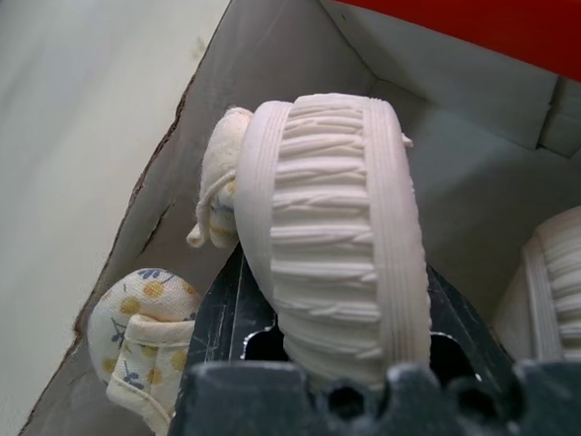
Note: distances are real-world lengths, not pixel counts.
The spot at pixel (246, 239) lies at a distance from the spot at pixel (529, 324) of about 6.5 centimeters.
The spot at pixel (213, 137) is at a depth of 7.7 centimeters.
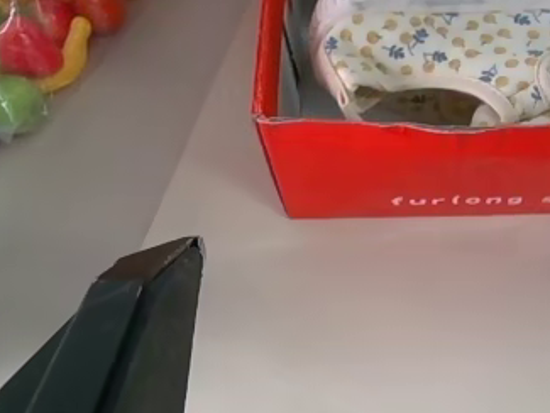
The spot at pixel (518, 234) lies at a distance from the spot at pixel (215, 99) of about 14.3 centimeters.
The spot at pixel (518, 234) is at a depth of 24.8 centimeters.
